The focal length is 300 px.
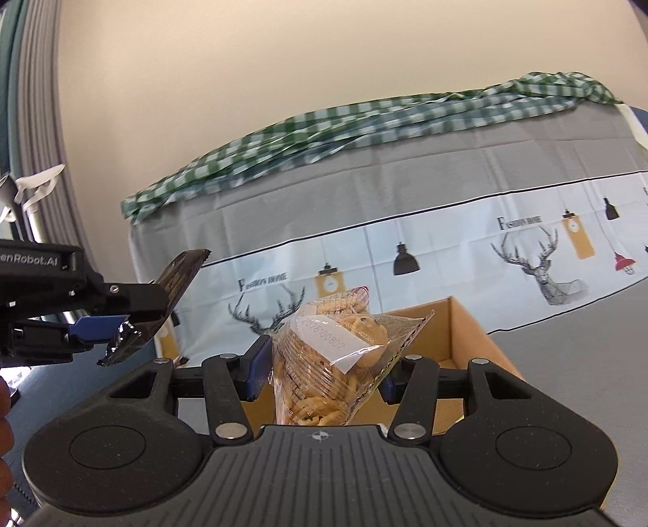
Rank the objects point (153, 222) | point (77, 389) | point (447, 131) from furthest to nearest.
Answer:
point (153, 222) > point (447, 131) > point (77, 389)

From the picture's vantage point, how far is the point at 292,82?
73.8 cm

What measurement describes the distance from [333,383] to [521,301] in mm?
564

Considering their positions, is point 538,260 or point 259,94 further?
point 259,94

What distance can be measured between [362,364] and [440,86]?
888mm

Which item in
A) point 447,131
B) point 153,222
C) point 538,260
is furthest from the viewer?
point 153,222

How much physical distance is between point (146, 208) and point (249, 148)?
0.305 m

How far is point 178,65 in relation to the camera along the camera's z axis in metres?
0.721

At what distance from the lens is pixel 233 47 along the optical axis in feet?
2.308

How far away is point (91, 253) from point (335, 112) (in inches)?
39.84

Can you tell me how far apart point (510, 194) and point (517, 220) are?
0.065m

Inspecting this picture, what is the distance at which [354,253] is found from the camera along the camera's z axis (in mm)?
651

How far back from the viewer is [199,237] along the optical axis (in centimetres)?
69.3

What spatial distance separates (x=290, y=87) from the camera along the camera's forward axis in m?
0.743

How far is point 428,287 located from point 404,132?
13.75 inches

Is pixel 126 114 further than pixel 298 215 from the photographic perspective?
Yes

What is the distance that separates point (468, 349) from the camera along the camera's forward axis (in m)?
0.334

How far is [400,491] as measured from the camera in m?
0.040

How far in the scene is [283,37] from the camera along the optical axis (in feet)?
2.263

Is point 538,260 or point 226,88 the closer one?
point 538,260

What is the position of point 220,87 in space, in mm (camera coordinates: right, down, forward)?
(-308, -556, 748)

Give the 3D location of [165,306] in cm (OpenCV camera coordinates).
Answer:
(-9.6, 2.1, 16.6)

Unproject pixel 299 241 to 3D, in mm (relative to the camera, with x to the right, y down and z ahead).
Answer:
(-52, -70, 671)
